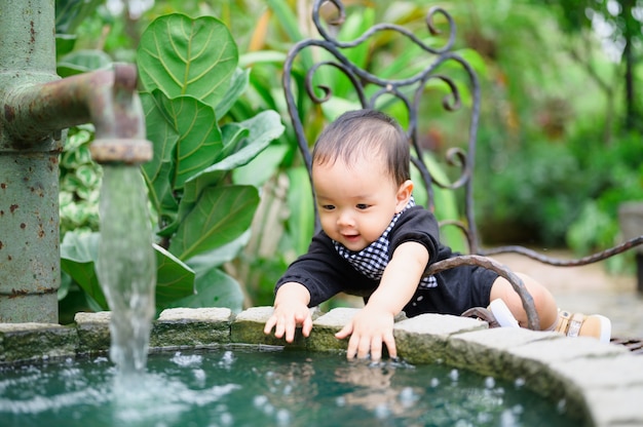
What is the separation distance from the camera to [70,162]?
2.96 m

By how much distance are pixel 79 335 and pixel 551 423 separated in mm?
982

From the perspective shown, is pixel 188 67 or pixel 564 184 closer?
pixel 188 67

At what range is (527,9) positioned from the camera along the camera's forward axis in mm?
8547

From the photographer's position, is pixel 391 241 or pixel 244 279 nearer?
pixel 391 241

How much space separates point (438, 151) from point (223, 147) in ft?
28.4

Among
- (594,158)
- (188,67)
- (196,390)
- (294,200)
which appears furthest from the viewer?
(594,158)

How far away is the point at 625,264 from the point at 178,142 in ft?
15.7

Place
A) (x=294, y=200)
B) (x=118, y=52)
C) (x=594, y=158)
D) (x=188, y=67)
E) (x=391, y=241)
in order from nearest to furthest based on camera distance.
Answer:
(x=391, y=241) → (x=188, y=67) → (x=294, y=200) → (x=118, y=52) → (x=594, y=158)

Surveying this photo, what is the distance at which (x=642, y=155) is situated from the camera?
7039mm

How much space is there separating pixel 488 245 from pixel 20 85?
754 centimetres

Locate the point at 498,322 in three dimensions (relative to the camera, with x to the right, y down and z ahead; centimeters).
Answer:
(40, 25, 178)

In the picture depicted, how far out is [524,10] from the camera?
8562mm

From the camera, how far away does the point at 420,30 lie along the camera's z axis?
5355 millimetres

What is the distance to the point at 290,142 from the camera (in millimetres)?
3492

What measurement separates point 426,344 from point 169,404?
50cm

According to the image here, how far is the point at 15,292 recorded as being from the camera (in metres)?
1.78

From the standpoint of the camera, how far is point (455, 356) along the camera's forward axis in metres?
1.45

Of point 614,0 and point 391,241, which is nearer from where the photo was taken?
point 391,241

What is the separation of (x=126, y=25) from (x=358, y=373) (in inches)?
170

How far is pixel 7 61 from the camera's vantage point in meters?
1.78

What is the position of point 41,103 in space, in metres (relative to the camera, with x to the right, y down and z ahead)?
(-0.53, -0.21, 1.50)

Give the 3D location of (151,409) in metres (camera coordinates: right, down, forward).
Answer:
(-0.28, 0.32, 1.27)
